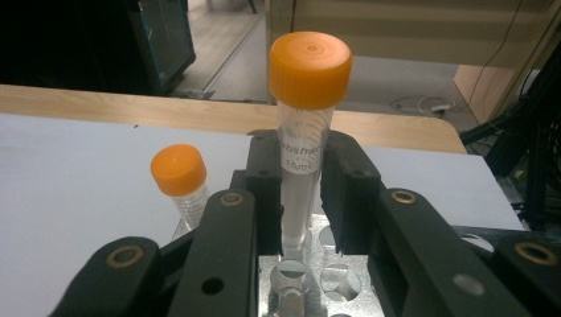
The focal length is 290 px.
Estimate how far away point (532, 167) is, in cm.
103.3
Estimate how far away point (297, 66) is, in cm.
5.9
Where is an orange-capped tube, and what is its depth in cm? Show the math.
Pixel: (177, 168)
Endpoints: (169, 195), (206, 170)
Span in pixels = √((206 − 169)² + (195 − 170)²) = 45 px
Actual span ≈ 1.8 cm
Depth = focal length × actual span ÷ span in pixels = 290 × 1.8 ÷ 45 = 11.6 cm
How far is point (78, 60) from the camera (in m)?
1.188
